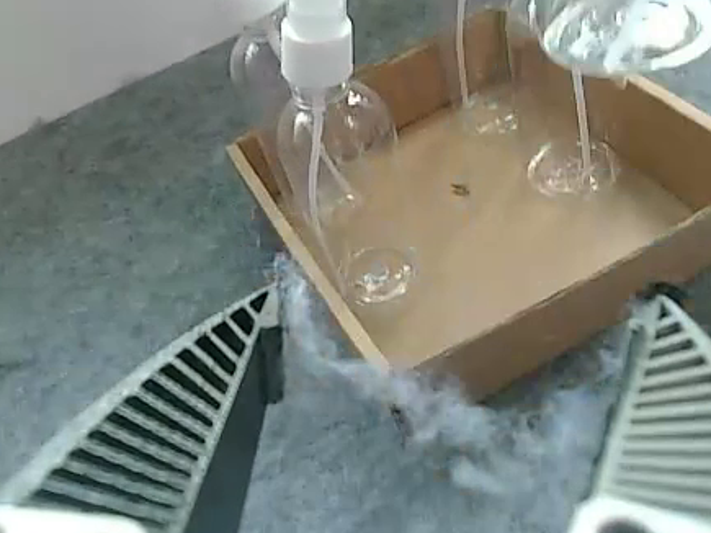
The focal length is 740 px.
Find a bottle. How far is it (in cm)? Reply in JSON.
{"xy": [337, 129], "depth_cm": 24.1}
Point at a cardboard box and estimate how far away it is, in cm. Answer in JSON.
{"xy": [528, 272], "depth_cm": 28.7}
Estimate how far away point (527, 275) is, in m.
0.286
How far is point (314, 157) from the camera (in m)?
0.251
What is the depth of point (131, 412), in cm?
9.9
